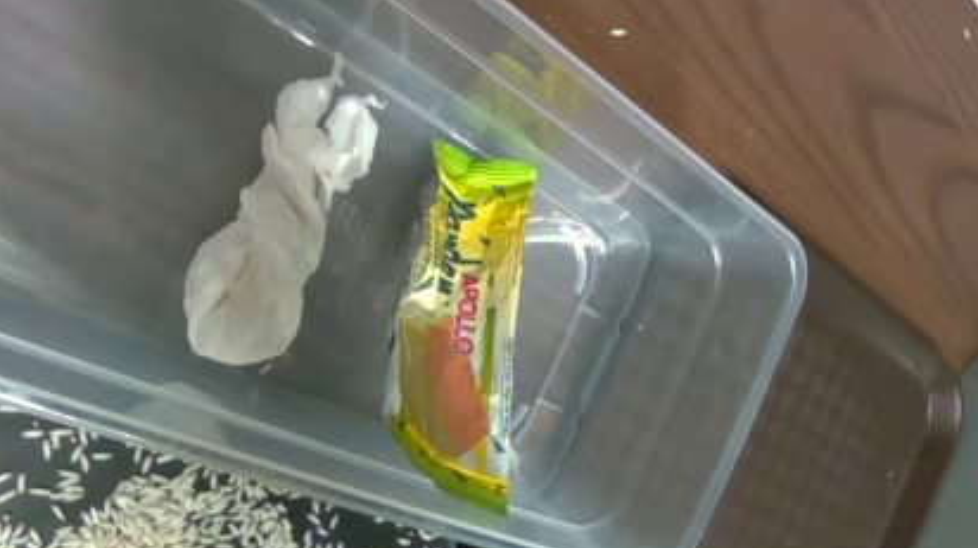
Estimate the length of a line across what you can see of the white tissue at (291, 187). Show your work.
Real size ≈ 10.1 cm
Endpoints: (217, 359), (339, 78)
Size in pixels = √((339 − 217)² + (359 − 78)²) = 306 px
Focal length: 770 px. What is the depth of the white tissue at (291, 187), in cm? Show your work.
Distance = focal length × real size / size in pixels = 770 × 10.1 / 306 = 25.4 cm
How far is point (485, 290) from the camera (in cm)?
27.0
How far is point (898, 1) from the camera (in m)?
0.428
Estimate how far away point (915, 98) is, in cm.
44.9
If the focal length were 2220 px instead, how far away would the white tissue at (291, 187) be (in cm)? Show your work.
Distance = focal length × real size / size in pixels = 2220 × 10.1 / 306 = 73.3 cm
